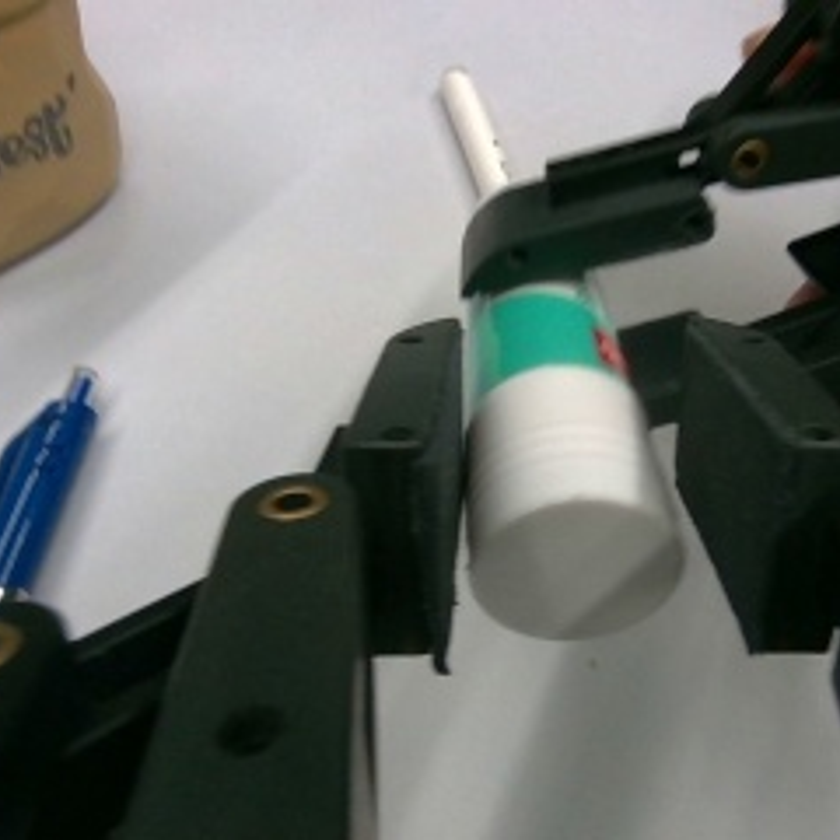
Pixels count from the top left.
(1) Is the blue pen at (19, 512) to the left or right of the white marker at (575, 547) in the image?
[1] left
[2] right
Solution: 1
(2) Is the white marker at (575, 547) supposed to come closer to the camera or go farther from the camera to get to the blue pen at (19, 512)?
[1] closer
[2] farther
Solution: 2
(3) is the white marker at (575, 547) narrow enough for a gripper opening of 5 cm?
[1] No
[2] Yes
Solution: 2
